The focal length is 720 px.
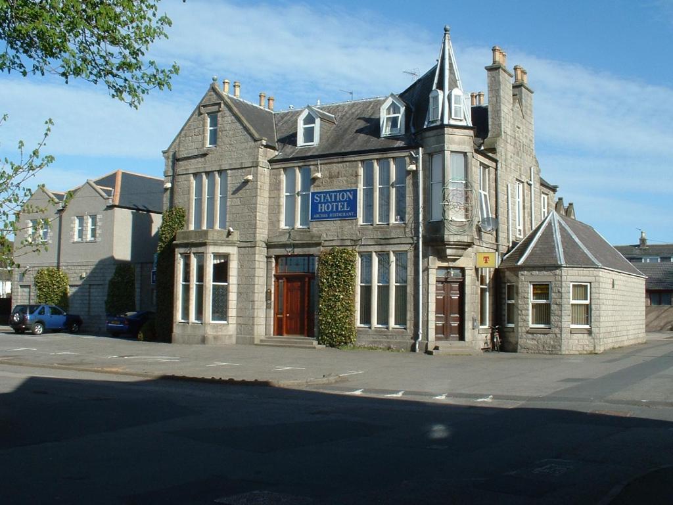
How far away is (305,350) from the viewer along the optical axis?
1026 inches

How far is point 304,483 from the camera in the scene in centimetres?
738

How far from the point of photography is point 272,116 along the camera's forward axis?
32.6 m

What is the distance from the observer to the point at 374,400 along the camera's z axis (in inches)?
564

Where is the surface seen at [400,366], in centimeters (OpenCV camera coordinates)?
(185, 330, 2081)

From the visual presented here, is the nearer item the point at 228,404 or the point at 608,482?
the point at 608,482

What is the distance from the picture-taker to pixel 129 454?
8797 millimetres

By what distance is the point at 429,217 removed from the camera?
84.6 feet

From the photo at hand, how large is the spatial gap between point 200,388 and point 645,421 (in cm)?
905

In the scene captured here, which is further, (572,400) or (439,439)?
(572,400)

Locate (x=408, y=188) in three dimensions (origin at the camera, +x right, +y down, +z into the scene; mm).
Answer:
(2626, -2338, 26234)

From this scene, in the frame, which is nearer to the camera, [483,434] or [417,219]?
[483,434]

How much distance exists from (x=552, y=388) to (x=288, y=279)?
14.5 m

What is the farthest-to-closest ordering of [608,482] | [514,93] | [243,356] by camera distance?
[514,93] > [243,356] > [608,482]

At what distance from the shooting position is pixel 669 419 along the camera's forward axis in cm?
1172

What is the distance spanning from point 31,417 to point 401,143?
59.5 ft

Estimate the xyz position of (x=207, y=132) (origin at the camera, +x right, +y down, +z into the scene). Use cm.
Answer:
(-545, -506, 3033)

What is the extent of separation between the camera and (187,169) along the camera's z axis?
30438mm

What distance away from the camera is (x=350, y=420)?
1151 cm

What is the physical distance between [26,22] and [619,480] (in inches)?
417

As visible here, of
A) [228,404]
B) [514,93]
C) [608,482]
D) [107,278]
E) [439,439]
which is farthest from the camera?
[107,278]

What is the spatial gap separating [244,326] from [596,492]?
22.4 meters

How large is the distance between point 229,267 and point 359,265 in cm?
543
